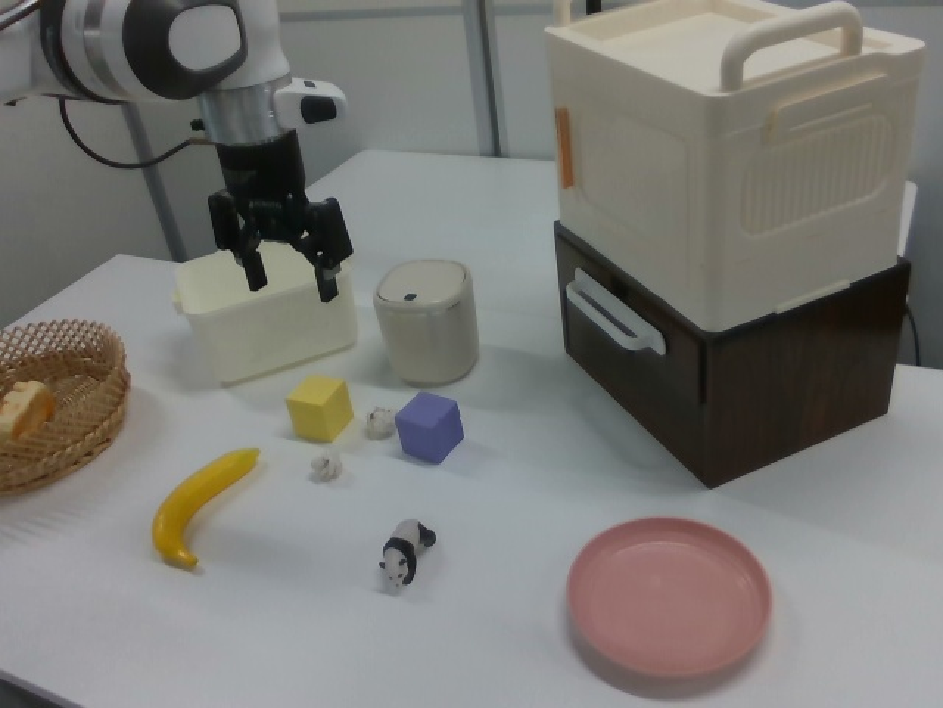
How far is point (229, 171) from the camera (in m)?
0.819
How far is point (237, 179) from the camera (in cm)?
81.6
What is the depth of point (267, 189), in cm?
81.8
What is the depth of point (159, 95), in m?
0.695
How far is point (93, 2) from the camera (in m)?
0.678
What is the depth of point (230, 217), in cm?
89.8
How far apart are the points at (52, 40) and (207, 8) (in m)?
0.127
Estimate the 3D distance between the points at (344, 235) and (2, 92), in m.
0.303
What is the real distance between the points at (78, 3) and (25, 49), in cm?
6.2
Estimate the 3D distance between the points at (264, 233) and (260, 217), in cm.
1.8
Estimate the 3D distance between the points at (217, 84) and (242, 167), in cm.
7.6
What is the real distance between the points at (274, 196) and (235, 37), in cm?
15.2
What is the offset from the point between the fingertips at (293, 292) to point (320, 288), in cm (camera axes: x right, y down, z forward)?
3.3, -0.2, -3.8
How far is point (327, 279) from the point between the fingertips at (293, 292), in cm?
6.0
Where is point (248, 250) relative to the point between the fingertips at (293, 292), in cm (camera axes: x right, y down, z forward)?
-4.3, -4.2, -1.3
